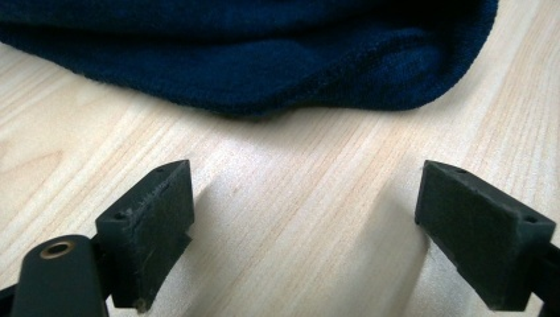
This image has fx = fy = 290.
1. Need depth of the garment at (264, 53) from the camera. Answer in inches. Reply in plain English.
The garment at (264, 53) lies at roughly 4.8 inches from the camera.
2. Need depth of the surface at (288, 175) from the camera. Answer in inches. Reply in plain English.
The surface at (288, 175) lies at roughly 4.4 inches from the camera.
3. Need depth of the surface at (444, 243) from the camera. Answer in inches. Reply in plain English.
The surface at (444, 243) lies at roughly 3.1 inches from the camera.
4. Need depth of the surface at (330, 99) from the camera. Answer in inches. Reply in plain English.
The surface at (330, 99) lies at roughly 4.7 inches from the camera.
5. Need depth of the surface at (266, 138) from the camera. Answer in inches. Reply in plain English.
The surface at (266, 138) lies at roughly 4.6 inches from the camera.
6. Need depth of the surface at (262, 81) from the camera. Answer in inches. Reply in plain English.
The surface at (262, 81) lies at roughly 4.6 inches from the camera.
